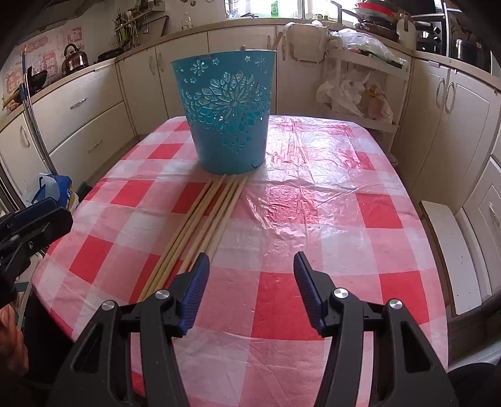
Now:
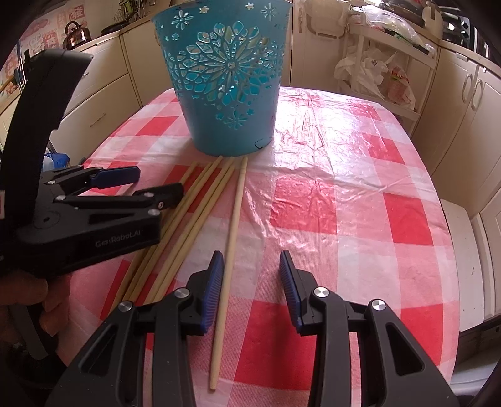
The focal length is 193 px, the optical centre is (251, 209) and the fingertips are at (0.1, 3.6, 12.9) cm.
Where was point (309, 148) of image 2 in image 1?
[294, 165]
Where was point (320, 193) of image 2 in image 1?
[304, 197]
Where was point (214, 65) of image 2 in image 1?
[223, 104]
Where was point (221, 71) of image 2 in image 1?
[227, 108]
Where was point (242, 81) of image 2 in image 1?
[242, 116]
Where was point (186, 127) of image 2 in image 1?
[195, 152]
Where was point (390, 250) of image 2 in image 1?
[363, 233]
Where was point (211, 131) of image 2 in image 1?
[218, 154]
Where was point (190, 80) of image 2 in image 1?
[204, 115]
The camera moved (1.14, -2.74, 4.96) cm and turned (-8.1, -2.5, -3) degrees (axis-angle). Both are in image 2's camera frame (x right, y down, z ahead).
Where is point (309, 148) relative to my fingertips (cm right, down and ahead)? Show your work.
Match in image 1: (294, 165)
Lens distortion: too large to triangulate
Depth ≈ 20.4 cm
Right of the camera ≈ 6.6 cm
Down from the camera ≈ -7.0 cm
From the fingertips = (right, down, depth) − fingertips = (6.6, -7.0, 20.4) − (0.1, 3.6, 12.9) = (6.5, -10.6, 7.5) cm
Between the fingers? no
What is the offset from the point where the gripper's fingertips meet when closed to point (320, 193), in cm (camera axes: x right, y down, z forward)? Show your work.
Match in image 1: (304, 197)
Lens distortion: small
Without the rotation = (304, 197) rotated by (8.1, 2.5, 3) degrees = (316, 172)
Shift in y = 172 − 193 = -21 px
Pixels from centre = 172 − 209 = -37 px
Depth = (focal length × move down − pixels from centre × move ahead) ÷ shift = (193 × (-2.74) − (-37) × 4.96) ÷ (-21) = (-528.82 − (-183.52)) ÷ (-21) = -345.3 ÷ (-21) = 16.4 cm
Right of the camera ≈ 6.1 cm
Down from the camera ≈ -1.5 cm
From the fingertips = (right, down, depth) − fingertips = (6.1, -1.5, 16.4) − (0.1, 3.6, 12.9) = (6.0, -5.1, 3.5) cm
Between the fingers? no
